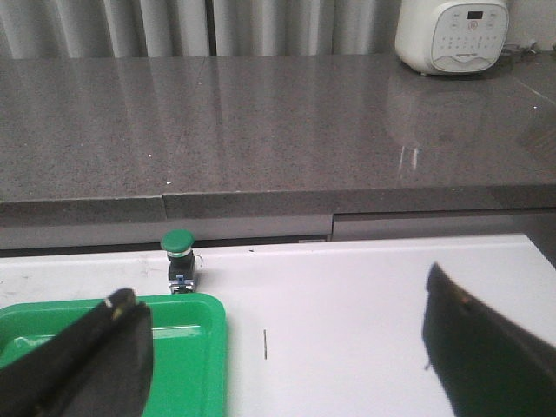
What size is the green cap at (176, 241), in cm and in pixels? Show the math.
Real size ≈ 3.8 cm
Edges: (162, 241), (194, 241)
Apparent size = 194 - 162 = 32 px
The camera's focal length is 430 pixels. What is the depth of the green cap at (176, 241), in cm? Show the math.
Distance = focal length * real size / apparent size = 430 * 3.8 / 32 = 51.1 cm
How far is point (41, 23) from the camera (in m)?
1.059
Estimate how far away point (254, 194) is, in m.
0.560
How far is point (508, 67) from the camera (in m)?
1.004
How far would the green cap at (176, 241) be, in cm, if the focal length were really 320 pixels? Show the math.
Distance = focal length * real size / apparent size = 320 * 3.8 / 32 = 38.0 cm
